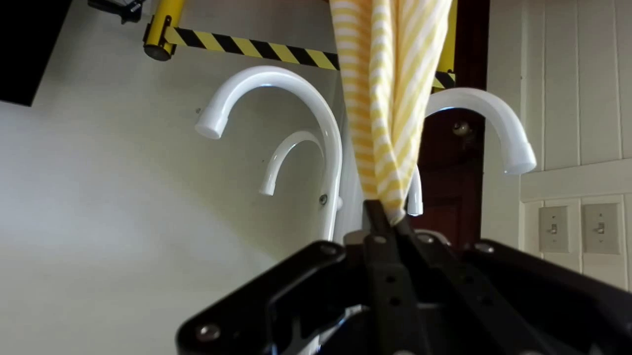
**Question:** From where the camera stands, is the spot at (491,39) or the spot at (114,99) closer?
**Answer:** spot at (491,39)

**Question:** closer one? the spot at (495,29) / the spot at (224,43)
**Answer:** spot at (224,43)

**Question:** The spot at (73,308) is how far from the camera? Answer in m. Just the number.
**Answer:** 1.33

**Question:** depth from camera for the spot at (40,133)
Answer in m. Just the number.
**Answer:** 1.32

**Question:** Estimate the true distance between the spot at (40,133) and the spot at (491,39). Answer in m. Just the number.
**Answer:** 1.63

